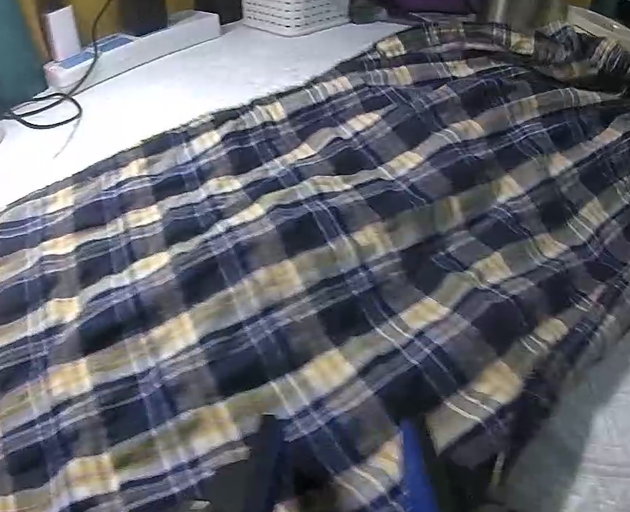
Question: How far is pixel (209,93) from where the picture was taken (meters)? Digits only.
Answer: 0.339

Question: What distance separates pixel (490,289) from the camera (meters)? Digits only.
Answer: 0.172

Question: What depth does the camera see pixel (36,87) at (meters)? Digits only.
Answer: 0.362

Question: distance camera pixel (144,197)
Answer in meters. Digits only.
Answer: 0.226

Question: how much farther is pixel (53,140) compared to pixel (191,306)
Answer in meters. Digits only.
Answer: 0.125

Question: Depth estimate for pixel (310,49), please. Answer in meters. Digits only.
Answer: 0.407

